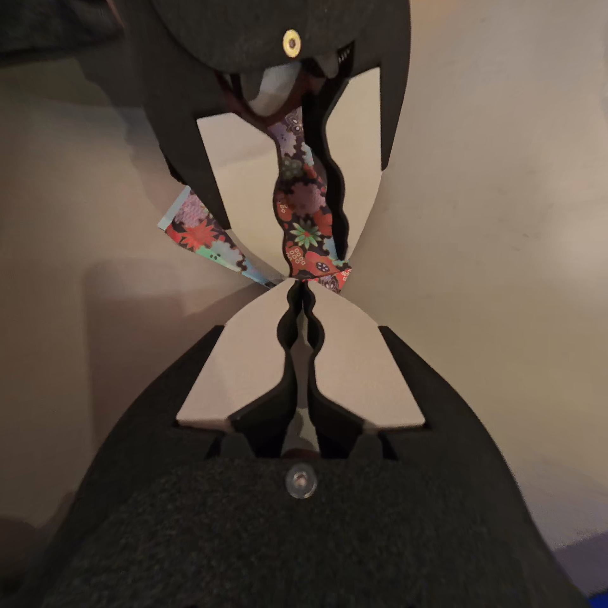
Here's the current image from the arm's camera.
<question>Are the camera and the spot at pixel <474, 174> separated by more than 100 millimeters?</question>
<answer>yep</answer>
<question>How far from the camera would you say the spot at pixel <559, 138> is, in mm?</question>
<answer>215</answer>
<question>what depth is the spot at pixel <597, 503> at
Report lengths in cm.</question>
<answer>17.3</answer>
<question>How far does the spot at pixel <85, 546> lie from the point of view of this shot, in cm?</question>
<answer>4.3</answer>
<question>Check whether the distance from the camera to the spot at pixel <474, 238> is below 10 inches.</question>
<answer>yep</answer>
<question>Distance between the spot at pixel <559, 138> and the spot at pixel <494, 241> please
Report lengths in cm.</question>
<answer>12.0</answer>
